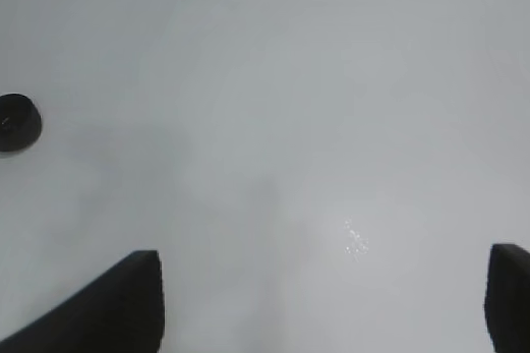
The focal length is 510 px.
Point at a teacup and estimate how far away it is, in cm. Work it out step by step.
Position in the image: (11, 121)
Edge pixels: (14, 94), (14, 153)
Apparent span = 153 − 94 = 59 px
Physical span ≈ 4.9 cm
Depth = focal length × physical span ÷ apparent span = 510 × 4.9 ÷ 59 = 42.4 cm
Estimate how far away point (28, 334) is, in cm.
8.2
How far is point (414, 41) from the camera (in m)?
0.491
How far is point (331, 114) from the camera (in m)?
0.443
